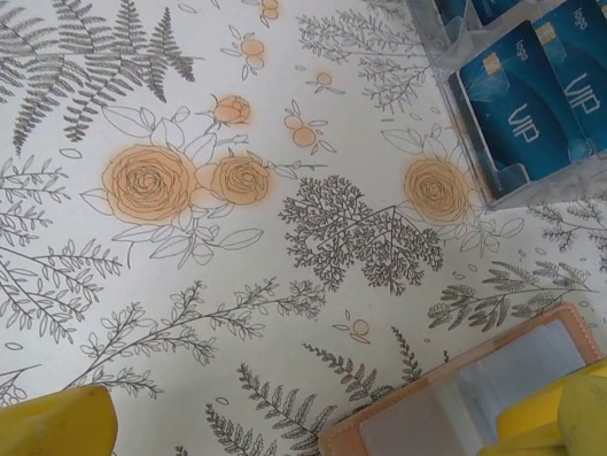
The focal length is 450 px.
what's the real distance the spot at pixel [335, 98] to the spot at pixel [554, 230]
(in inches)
5.9 inches
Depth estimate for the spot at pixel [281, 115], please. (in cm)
23.9 centimeters
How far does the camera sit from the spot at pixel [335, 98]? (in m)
0.252 meters
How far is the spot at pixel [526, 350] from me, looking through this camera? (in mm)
218 millimeters
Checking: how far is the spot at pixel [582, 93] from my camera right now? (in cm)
22.0 centimeters
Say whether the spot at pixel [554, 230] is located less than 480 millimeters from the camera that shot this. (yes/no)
yes
